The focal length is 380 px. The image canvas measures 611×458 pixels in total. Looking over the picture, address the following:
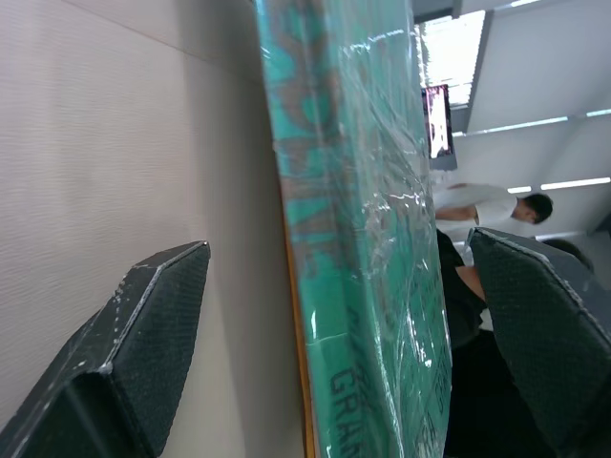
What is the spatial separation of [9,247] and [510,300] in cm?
10.4

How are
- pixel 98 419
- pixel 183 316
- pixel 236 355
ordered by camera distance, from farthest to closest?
pixel 236 355 → pixel 183 316 → pixel 98 419

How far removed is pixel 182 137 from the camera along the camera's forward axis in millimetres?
121

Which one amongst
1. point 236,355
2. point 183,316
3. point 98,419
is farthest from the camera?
point 236,355

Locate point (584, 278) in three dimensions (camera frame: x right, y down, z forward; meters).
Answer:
(0.051, 0.009, 0.068)

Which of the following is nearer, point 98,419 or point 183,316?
point 98,419

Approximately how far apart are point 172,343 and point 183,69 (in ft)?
0.309

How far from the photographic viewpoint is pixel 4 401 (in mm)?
69

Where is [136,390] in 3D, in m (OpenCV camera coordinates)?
(-0.029, 0.027, 0.063)

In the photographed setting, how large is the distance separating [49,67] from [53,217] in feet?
0.112

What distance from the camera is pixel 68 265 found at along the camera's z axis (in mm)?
81

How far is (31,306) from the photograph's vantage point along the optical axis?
74mm

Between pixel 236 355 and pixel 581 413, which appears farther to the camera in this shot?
pixel 236 355

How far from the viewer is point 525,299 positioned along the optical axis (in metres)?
0.077

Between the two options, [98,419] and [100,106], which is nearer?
[98,419]

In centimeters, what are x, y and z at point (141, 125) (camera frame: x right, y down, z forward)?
(-4.6, -3.0, 10.6)

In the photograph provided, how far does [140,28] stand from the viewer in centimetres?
11.2

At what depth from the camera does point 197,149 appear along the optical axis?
12.6 centimetres

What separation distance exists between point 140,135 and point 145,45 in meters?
0.031

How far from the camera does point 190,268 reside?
0.289 ft

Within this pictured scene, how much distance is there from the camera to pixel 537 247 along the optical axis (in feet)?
0.262

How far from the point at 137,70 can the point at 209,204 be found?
4.5cm

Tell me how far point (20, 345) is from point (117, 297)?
0.074 ft
